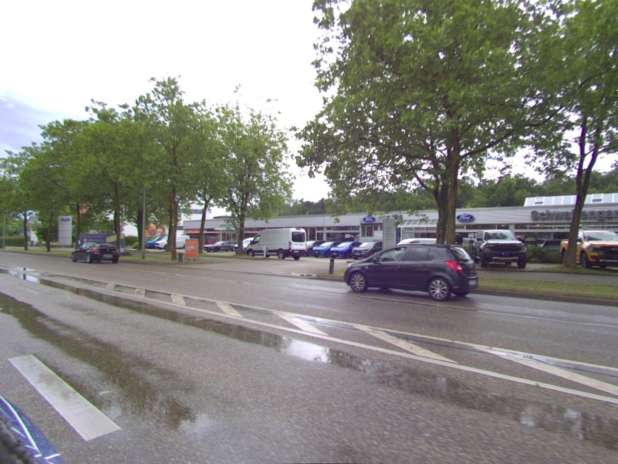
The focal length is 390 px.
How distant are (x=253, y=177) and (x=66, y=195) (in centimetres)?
1788

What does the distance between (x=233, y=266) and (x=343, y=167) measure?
29.3 feet

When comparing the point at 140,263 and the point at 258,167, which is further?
the point at 258,167

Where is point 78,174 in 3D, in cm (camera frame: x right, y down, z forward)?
(-1874, -450, 3228)

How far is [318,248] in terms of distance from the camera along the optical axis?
37377 mm

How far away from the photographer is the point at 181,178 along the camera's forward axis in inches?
974

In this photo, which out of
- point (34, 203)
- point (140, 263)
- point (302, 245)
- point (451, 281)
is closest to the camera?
point (451, 281)

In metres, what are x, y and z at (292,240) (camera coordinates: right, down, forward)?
(-1.27, 0.67, 30.65)

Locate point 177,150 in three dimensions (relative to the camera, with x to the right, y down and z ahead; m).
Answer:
(-9.10, -5.48, 27.13)

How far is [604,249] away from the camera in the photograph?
51.5ft

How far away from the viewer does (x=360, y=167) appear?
17.6 meters

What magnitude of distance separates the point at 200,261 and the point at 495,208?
23.8 meters

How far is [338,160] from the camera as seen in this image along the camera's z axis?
52.1ft

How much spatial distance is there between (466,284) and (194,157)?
2177cm

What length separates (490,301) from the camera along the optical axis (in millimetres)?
9581

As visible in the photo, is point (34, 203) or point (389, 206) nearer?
point (389, 206)

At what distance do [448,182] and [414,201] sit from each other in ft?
7.62

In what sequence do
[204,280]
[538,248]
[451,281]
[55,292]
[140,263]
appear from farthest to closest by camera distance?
[140,263]
[538,248]
[204,280]
[55,292]
[451,281]

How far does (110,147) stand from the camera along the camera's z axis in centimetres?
2389

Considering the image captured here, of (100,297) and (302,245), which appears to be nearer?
(100,297)

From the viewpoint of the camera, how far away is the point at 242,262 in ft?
84.1

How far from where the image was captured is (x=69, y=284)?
13.1 metres

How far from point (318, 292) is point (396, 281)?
7.42 ft
